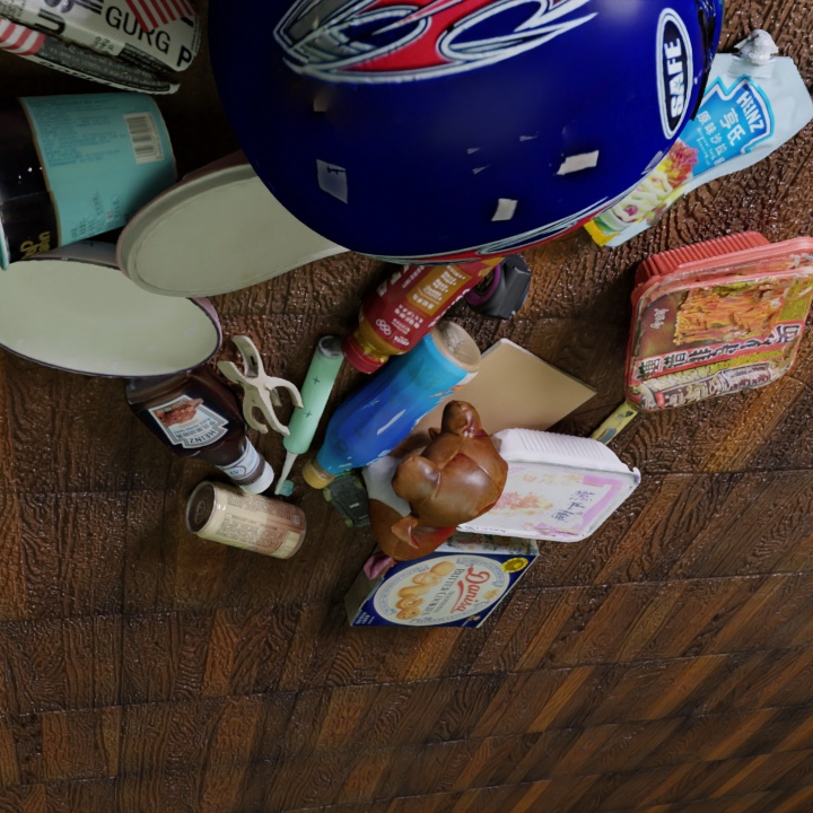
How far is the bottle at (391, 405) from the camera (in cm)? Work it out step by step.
Opposite edges: (305, 480), (470, 336)
True span ≈ 20.3 cm
Apparent span = sqrt((470 - 305)^2 + (480 - 336)^2) = 219 px
Focal length ≈ 1040 px
Distance from the camera = focal length * true span / apparent span = 1040 * 20.3 / 219 = 96.4 cm
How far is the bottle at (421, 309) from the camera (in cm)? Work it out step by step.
Opposite edges: (369, 373), (488, 258)
True span ≈ 13.7 cm
Apparent span = sqrt((488 - 369)^2 + (373 - 258)^2) = 165 px
Distance from the camera = focal length * true span / apparent span = 1040 * 13.7 / 165 = 86.4 cm
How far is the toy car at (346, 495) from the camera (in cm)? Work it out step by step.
Opposite edges: (338, 475), (362, 527)
True span ≈ 6.0 cm
Apparent span = sqrt((362 - 338)^2 + (527 - 475)^2) = 57 px
Distance from the camera = focal length * true span / apparent span = 1040 * 6.0 / 57 = 109.5 cm
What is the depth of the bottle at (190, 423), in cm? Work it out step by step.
Opposite edges: (137, 378), (263, 493)
True span ≈ 15.7 cm
Apparent span = sqrt((263 - 137)^2 + (493 - 378)^2) = 171 px
Distance from the camera = focal length * true span / apparent span = 1040 * 15.7 / 171 = 95.5 cm
